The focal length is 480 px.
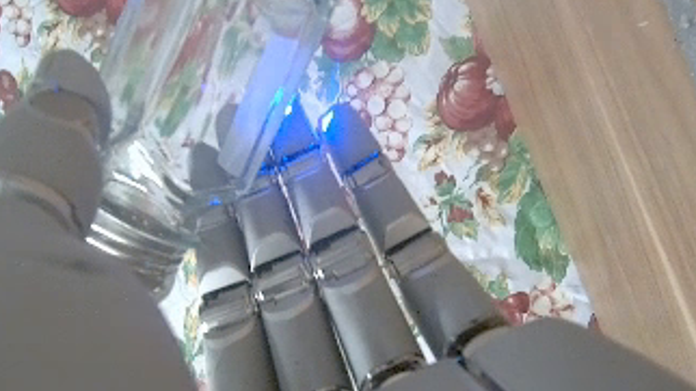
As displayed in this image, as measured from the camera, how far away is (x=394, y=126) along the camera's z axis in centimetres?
50.0

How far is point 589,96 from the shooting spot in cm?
34.2

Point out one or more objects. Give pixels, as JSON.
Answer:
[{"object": "salt shaker", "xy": [193, 27]}]

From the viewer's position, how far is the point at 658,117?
27.8 cm

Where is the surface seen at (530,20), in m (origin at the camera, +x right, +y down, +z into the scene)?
(0.128, -0.112, 0.383)

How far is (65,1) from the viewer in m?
0.53

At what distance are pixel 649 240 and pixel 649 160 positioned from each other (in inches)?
2.34

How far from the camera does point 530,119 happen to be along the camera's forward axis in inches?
17.88

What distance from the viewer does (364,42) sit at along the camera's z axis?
20.00 inches

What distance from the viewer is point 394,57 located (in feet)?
1.66

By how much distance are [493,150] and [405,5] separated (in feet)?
0.51

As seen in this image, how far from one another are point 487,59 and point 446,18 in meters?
0.05

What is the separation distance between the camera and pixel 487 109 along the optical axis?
0.50 m

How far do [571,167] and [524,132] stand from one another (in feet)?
0.27

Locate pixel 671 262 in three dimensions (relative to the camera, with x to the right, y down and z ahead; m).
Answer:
(0.199, 0.041, 0.318)
